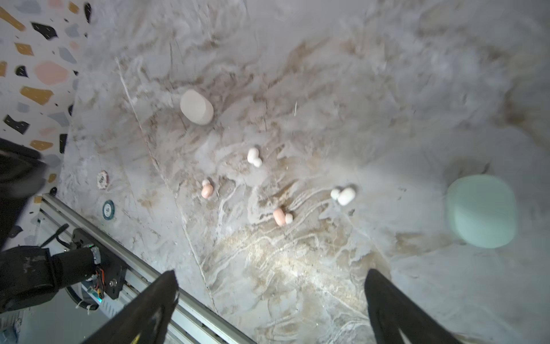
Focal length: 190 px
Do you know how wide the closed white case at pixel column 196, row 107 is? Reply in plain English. To fit around the closed white case at pixel column 196, row 107, the fingers should spread 0.043 m.
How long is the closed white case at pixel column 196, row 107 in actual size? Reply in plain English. The estimate for the length of the closed white case at pixel column 196, row 107 is 0.064 m.
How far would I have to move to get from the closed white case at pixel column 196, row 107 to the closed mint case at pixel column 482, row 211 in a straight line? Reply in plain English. Taking depth into account, the closed white case at pixel column 196, row 107 and the closed mint case at pixel column 482, row 211 are 0.356 m apart.
